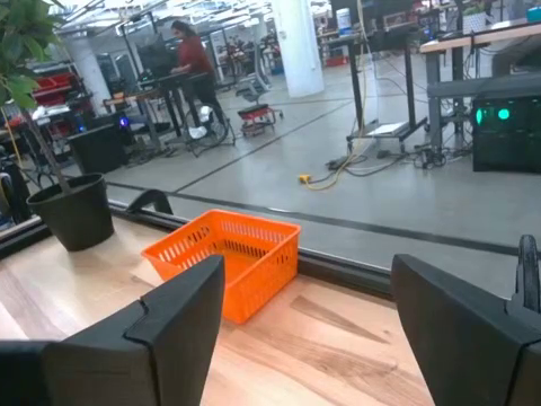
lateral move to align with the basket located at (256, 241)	Left 0.031 meters.
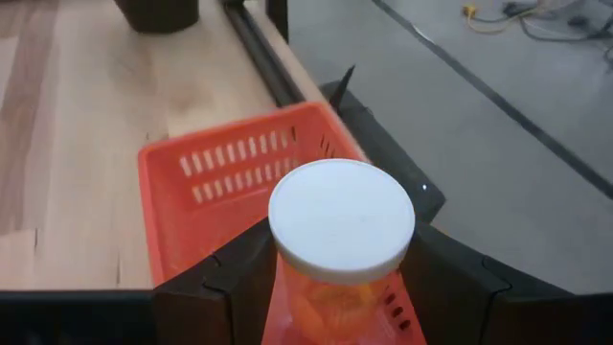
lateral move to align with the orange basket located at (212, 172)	Left 0.070 meters.
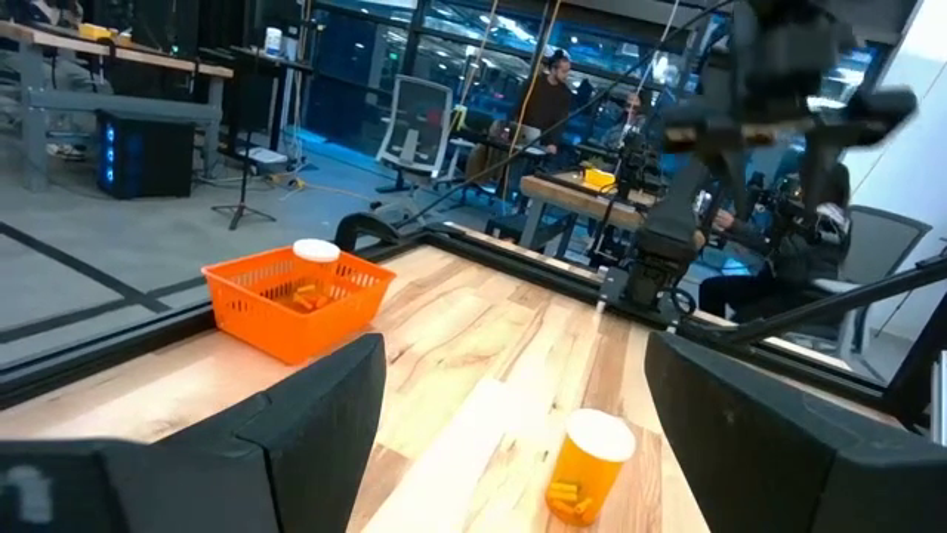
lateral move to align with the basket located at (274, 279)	Left 0.211 meters.
